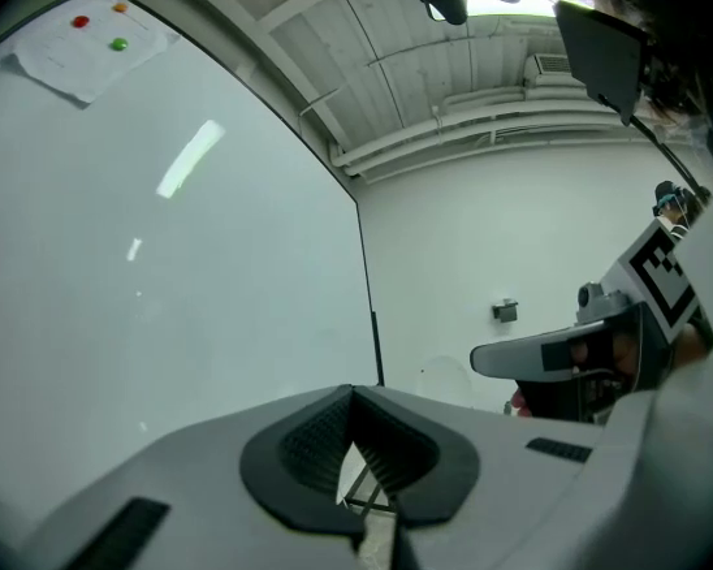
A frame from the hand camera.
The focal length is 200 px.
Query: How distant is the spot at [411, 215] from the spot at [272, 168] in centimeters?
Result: 159.8 centimeters
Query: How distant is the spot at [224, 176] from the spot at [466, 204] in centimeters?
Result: 186.5 centimeters
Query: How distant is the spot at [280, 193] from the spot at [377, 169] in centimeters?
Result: 189.3 centimeters
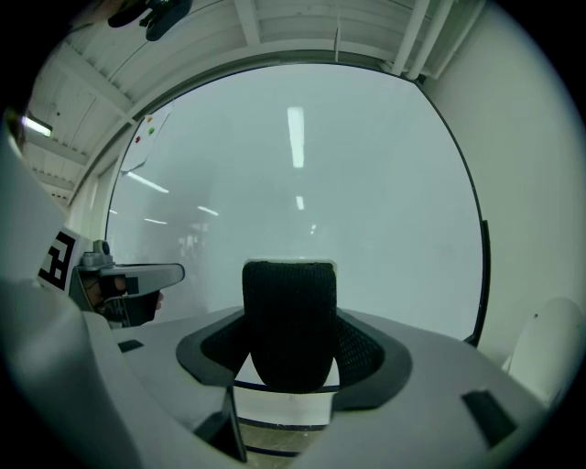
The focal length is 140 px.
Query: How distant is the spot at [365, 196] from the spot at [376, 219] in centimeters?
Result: 4.3 centimeters
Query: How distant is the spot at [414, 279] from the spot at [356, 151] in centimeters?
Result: 25.9 centimeters
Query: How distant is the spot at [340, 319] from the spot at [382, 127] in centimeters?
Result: 37.5 centimeters
